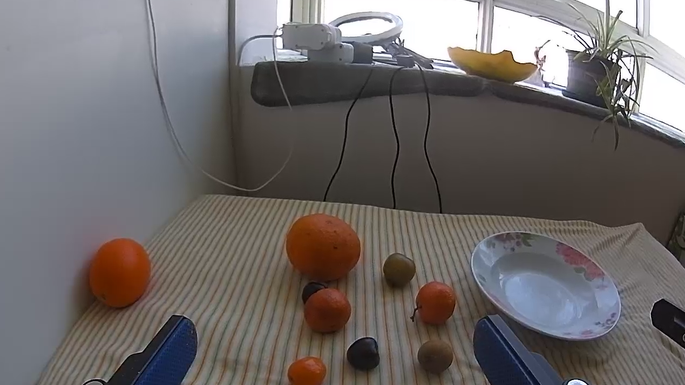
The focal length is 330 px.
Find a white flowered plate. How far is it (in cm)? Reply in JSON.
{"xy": [547, 285], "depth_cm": 30.9}
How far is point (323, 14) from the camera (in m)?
1.144
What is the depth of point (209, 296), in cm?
30.1
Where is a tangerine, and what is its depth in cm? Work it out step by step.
Location: (321, 245)
Edge pixels: (290, 229), (354, 265)
Apparent size = √((354 − 290)² + (265 − 229)²) = 73 px
Real size ≈ 7.2 cm
Depth = focal length × real size ÷ apparent size = 330 × 7.2 ÷ 73 = 32.5 cm
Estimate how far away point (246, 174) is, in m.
0.641
